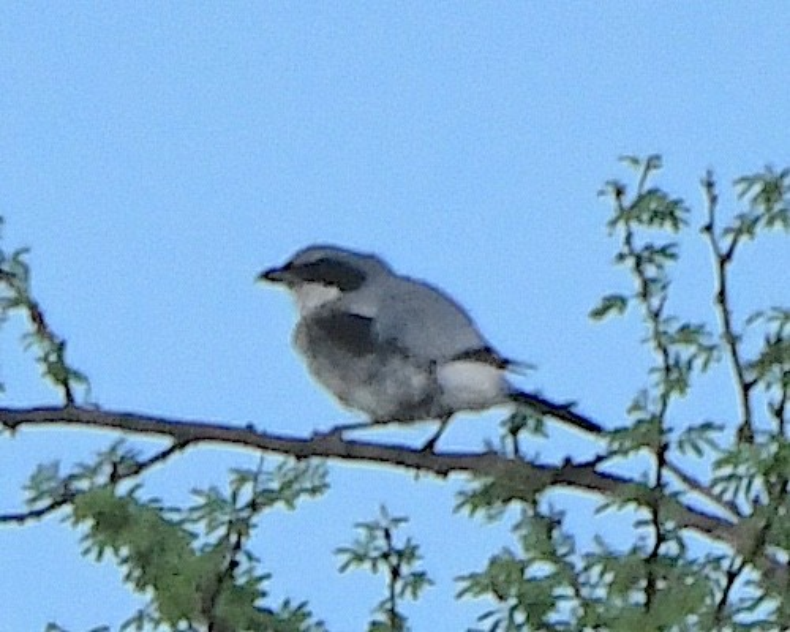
The estimated width of the bird at 397,342 is 0.09 m.
Measured from the camera, the bird at 397,342 is 1.73 m away.
